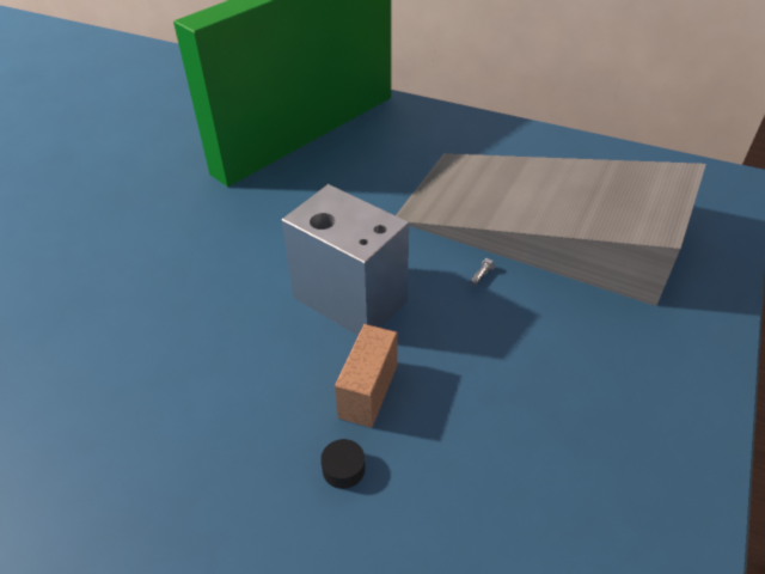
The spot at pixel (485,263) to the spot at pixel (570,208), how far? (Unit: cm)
7.6
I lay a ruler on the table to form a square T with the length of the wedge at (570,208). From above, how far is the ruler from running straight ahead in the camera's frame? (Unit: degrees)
27
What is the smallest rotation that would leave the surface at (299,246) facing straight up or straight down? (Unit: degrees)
90
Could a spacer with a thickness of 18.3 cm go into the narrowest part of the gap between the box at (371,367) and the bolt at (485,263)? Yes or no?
No
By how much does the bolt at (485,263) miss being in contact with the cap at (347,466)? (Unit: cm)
15.9
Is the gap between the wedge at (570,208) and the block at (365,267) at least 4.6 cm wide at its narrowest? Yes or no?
Yes
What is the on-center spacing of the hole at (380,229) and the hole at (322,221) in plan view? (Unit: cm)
3.8
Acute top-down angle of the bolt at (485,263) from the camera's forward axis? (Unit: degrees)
35
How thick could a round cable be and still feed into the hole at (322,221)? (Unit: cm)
1.7
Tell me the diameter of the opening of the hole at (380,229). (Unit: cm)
0.9
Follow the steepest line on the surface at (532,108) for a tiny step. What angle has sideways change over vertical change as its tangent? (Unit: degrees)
0
